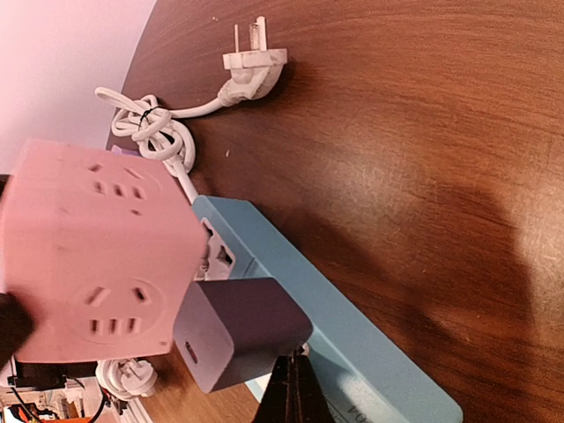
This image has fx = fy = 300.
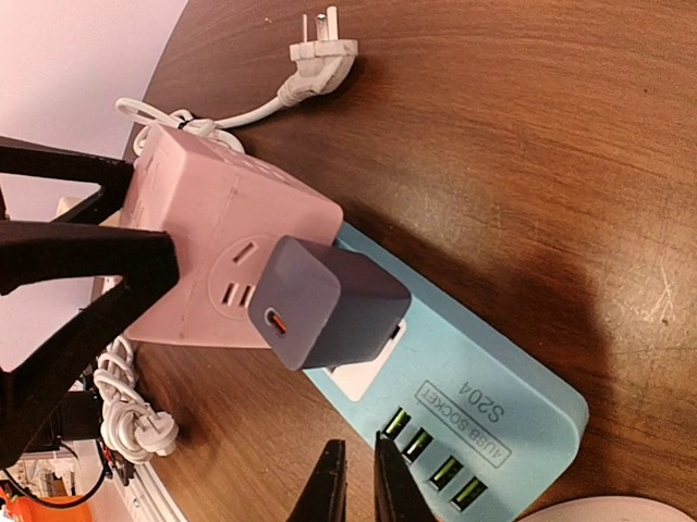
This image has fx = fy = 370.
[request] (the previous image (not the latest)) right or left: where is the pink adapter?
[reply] left
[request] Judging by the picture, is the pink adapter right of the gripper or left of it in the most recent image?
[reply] left
